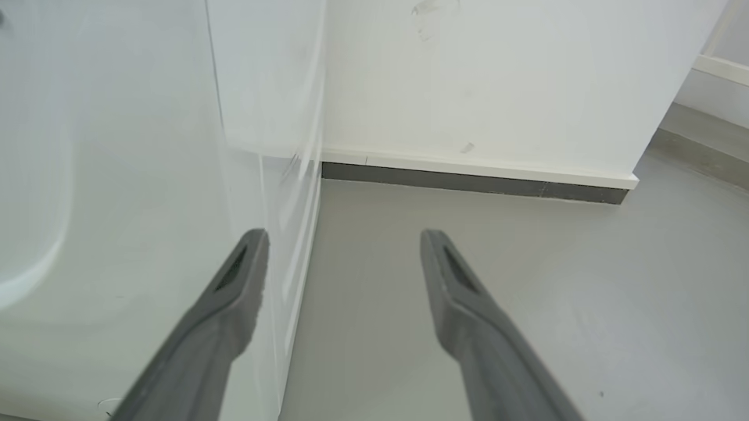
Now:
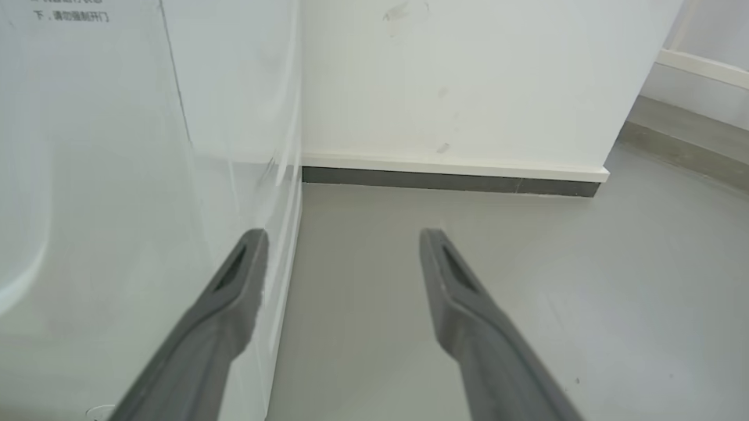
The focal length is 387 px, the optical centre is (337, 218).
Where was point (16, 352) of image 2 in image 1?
[29, 340]
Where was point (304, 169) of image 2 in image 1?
[324, 165]
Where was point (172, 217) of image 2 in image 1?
[199, 208]
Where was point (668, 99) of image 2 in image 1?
[703, 107]
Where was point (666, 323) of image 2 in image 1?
[695, 339]
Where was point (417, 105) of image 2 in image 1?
[443, 102]
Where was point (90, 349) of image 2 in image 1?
[105, 341]
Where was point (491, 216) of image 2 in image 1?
[514, 220]
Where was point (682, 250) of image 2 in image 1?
[713, 263]
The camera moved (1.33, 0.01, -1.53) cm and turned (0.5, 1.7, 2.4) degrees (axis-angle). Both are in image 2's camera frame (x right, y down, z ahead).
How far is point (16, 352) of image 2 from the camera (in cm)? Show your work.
In image 1: (29, 340)
Lens distortion: too large to triangulate
Depth: about 30.5 cm
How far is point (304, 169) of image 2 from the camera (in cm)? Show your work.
In image 1: (324, 165)
Lens distortion: small
Corrected for the turn = (324, 165) rotated by (-0.5, -1.7, -2.4) degrees = (310, 169)
Disparity in x = 310 - 304 = 6 px, too small to triangulate
Depth: about 88.0 cm
